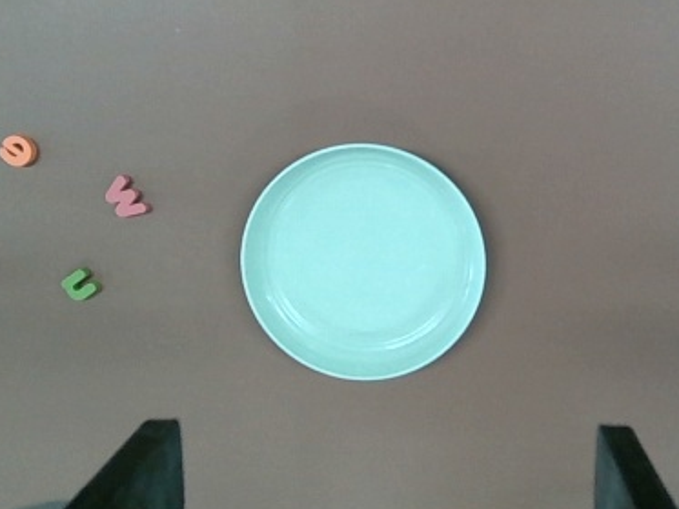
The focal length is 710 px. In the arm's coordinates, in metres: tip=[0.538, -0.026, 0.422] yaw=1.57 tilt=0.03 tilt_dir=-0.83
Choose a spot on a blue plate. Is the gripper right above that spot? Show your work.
Blue plate: pixel (361, 262)
Spot straight below the gripper: (435, 188)
Offset right in the picture ~ -0.063 m
Offset up in the picture ~ -0.064 m
Picture right, in the arm's axes = (cos(yaw), sin(yaw)) = (cos(1.57), sin(1.57)) = (0.001, 1.000)
Picture up, in the arm's axes = (-sin(yaw), cos(yaw)) = (-1.000, 0.001)
Move = offset right * picture right + offset up * picture up = -0.063 * (0.001, 1.000) + (-0.064) * (-1.000, 0.001) = (0.064, -0.063) m
New position = tip + move = (0.538, -0.026) + (0.064, -0.063) = (0.602, -0.089) m
Length of the move = sqrt(0.064**2 + (-0.063)**2) = 0.090 m
Lined up (within 0.02 m)? 0.090 >= 0.02, so no
